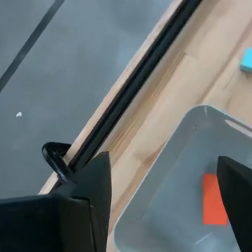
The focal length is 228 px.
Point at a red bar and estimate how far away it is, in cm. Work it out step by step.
Position in the image: (214, 199)
Edge pixels: (215, 174), (215, 225)
Size in pixels = 225 - 174 = 51 px
True size ≈ 6.2 cm
Distance = focal length · true size / size in pixels = 228 · 6.2 / 51 = 27.7 cm
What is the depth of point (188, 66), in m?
0.35
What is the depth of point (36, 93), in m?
1.53
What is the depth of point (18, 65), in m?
1.61
